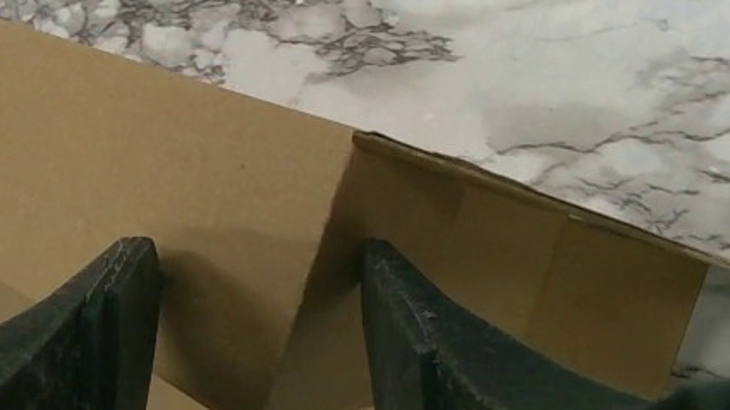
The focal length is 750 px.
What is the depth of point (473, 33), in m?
0.32
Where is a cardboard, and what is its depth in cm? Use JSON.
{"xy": [45, 148], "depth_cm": 17.5}
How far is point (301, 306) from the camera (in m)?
0.14
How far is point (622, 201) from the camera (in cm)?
27.5
